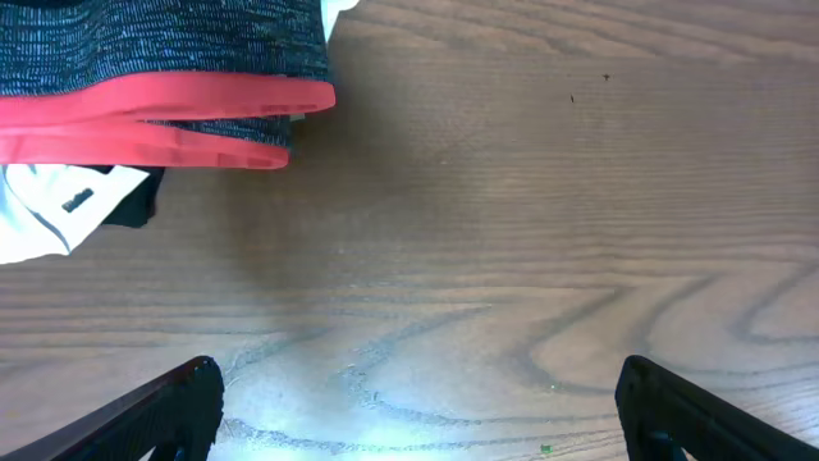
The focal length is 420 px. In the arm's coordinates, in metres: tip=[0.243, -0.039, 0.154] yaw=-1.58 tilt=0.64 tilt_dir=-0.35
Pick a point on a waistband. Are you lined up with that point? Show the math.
Waistband: pixel (192, 95)
Going straight down, the gripper lands at: (343, 323)
Gap right in the image ≈ -0.064 m
Gap up in the image ≈ 0.085 m
Image right, in the arm's axes = (cos(yaw), sin(yaw)) = (cos(-1.58), sin(-1.58)) = (-0.009, -1.000)
Image up, in the arm's axes = (-sin(yaw), cos(yaw)) = (1.000, -0.009)
Move = gap right × image right + gap up × image up = -0.064 × (-0.009, -1.000) + 0.085 × (1.000, -0.009) = (0.086, 0.063) m
New position = tip + move = (0.243, -0.039) + (0.086, 0.063) = (0.329, 0.024) m
Distance to move = √(0.086² + 0.063²) = 0.107 m
Lined up (within 0.02 m)? 0.107 ≥ 0.02, so no
